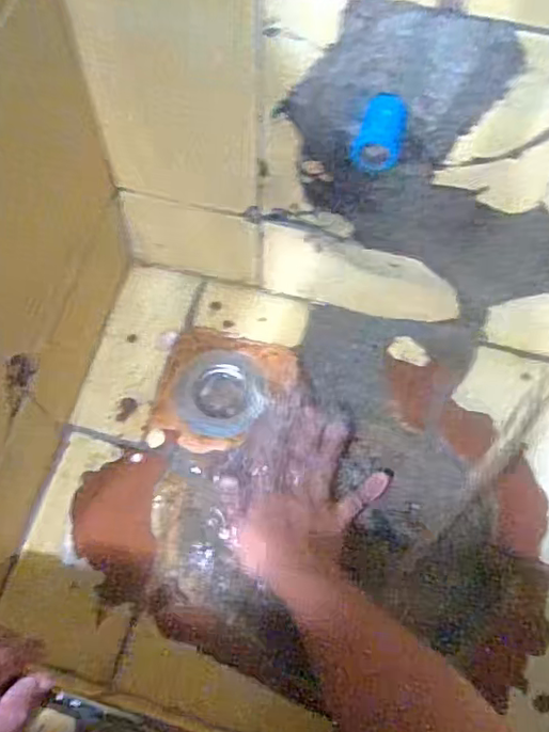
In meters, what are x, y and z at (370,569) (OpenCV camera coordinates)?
(0.079, 0.169, 0.516)

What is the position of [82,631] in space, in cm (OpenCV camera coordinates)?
(-15.5, 21.4, 48.6)

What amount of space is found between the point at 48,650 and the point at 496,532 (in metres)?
0.380

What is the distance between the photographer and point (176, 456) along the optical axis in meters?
0.563

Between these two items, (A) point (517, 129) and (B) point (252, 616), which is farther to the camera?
(B) point (252, 616)

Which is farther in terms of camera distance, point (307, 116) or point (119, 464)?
point (119, 464)

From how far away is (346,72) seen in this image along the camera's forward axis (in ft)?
1.336

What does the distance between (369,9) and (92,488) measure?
40.3 cm

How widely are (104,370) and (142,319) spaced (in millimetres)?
64

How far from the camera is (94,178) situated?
0.510 m

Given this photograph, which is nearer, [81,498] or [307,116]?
[307,116]

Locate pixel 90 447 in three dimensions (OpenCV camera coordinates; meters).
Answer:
(-0.165, 0.074, 0.559)

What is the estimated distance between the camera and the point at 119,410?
1.895 ft

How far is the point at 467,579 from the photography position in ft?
1.698

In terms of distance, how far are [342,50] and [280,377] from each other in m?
0.279

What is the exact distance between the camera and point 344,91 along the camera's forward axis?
0.419 m

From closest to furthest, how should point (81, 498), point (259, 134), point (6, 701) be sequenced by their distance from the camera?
1. point (6, 701)
2. point (259, 134)
3. point (81, 498)

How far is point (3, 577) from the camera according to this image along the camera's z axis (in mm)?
490

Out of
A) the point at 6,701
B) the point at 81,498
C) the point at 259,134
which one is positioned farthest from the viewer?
the point at 81,498

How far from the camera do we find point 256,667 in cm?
47.0

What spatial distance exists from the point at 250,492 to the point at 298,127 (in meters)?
0.278

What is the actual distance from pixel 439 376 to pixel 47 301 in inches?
13.71

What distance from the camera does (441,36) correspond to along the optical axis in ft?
1.234
